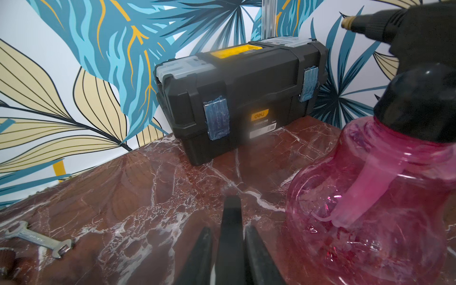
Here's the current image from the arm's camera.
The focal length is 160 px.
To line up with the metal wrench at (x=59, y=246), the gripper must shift left.
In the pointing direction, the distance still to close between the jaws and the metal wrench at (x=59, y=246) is 9.8 cm.
